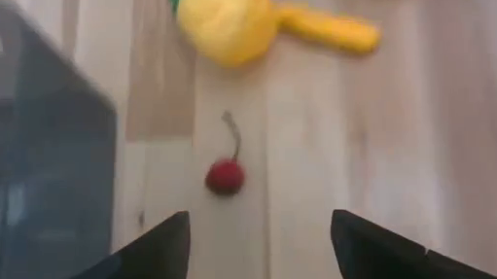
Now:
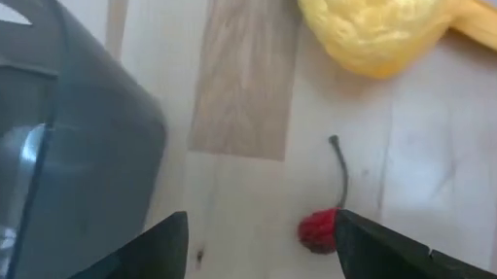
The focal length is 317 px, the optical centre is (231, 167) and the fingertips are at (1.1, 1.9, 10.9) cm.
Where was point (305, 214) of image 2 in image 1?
[210, 168]
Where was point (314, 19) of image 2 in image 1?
[190, 32]
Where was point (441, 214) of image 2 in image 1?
[308, 154]
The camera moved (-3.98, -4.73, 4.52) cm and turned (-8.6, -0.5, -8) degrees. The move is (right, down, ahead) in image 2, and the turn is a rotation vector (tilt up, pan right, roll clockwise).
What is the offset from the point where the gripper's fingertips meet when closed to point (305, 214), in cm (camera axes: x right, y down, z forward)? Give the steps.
In image 1: (210, 168)
Lens distortion: small
Corrected for the turn = (210, 168) rotated by (8.6, 0.5, 8) degrees = (216, 117)
Parallax in y = 117 - 214 = -97 px
Pixels from centre = 117 - 167 = -50 px
Depth = (focal length * move down - pixels from centre * move ahead) / parallax = (317 * (-4.73) - (-50) * 4.52) / (-97) = (-1499.41 - (-226)) / (-97) = -1273.41 / (-97) = 13.1 cm
Right of the camera = (x - centre x) * depth / focal length = (305 - 231) * 13.1 / 317 = 3.1 cm
Down from the camera = (y - centre y) * depth / focal length = (214 - 167) * 13.1 / 317 = 1.9 cm
Offset = (right, down, depth) - fingertips = (3.1, 1.9, 13.1) - (1.1, 1.9, 10.9) = (2.0, 0.0, 2.2) cm
Would the fingertips close on that exact spot? no
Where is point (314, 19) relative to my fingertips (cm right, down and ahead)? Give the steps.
In image 1: (190, 32)
Lens distortion: small
Corrected for the turn = (190, 32) rotated by (8.6, 0.5, 8) degrees = (214, -33)
Parallax in x = 214 - 314 = -100 px
Pixels from centre = 214 - 231 = -17 px
Depth = (focal length * move right - pixels from centre * move ahead) / parallax = (317 * (-3.98) - (-17) * 4.52) / (-100) = (-1261.66 - (-76.84)) / (-100) = -1184.82 / (-100) = 11.8 cm
Right of the camera = (x - centre x) * depth / focal length = (314 - 231) * 11.8 / 317 = 3.1 cm
Down from the camera = (y - centre y) * depth / focal length = (19 - 167) * 11.8 / 317 = -5.5 cm
Offset = (right, down, depth) - fingertips = (3.1, -5.5, 11.8) - (1.1, 1.9, 10.9) = (2.0, -7.4, 0.9) cm
Would the fingertips close on that exact spot? no
